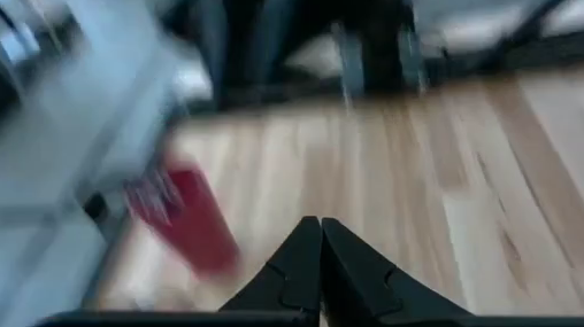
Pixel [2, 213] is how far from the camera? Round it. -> Seen from the camera, pixel [2, 213] lies at a depth of 198 centimeters.
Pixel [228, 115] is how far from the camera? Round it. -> Seen from the camera, pixel [228, 115] lies at a depth of 61 centimeters.
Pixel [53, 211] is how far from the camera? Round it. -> Seen from the camera, pixel [53, 211] lies at a depth of 189 centimeters.
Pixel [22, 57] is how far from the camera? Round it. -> Seen from the camera, pixel [22, 57] lies at a depth of 315 centimeters.
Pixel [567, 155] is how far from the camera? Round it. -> Seen from the camera, pixel [567, 155] lies at a depth of 40 centimeters.
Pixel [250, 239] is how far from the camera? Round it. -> Seen from the camera, pixel [250, 239] lies at a depth of 43 centimeters.
